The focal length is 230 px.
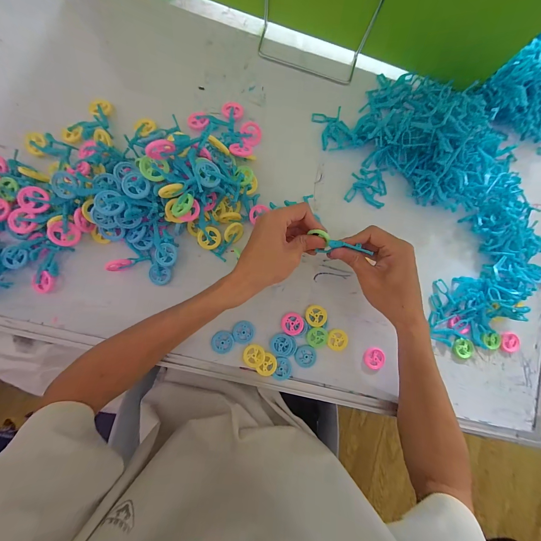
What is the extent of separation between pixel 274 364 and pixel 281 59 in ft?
1.483

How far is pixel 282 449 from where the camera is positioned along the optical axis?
323 mm

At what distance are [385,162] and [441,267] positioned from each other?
0.182 meters

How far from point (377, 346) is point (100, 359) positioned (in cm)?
34.7

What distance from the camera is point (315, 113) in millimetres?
351

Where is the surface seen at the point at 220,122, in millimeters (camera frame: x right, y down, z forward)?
(-71, -210, 333)

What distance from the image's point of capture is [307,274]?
0.338m

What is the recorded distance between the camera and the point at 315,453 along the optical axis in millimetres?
316

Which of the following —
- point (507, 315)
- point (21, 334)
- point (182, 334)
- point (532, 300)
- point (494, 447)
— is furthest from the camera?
point (494, 447)

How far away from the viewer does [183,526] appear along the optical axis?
0.812 ft

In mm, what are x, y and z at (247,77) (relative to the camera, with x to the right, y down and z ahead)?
(-34, -288, 349)

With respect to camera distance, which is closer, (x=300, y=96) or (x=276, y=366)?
(x=276, y=366)

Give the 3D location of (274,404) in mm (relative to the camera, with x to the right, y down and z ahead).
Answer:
(6, 214, 372)

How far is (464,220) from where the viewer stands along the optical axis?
0.360 metres

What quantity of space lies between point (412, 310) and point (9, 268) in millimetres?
480

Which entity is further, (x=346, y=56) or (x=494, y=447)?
(x=494, y=447)

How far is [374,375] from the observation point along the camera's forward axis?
33.3 cm

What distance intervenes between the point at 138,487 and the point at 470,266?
20.25 inches

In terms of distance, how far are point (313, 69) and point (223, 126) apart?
0.174 metres

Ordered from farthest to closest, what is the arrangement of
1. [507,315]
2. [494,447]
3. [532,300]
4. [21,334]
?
[494,447], [532,300], [507,315], [21,334]

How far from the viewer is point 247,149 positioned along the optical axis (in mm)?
301

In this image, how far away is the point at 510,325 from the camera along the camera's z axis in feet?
1.173

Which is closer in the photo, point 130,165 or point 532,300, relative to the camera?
point 130,165
